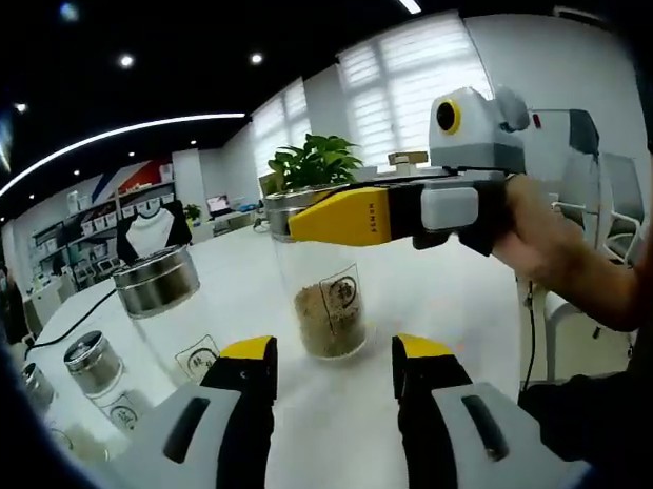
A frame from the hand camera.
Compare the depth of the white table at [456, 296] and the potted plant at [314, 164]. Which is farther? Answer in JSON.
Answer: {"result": "potted plant"}
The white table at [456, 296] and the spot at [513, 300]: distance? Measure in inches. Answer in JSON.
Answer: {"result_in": 2.7}
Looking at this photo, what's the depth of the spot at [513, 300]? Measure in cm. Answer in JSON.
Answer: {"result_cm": 16.7}
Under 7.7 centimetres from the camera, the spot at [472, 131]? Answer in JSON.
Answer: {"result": false}
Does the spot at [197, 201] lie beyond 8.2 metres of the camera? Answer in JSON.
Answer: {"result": false}
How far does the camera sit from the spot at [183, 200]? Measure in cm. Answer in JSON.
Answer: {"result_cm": 413.6}
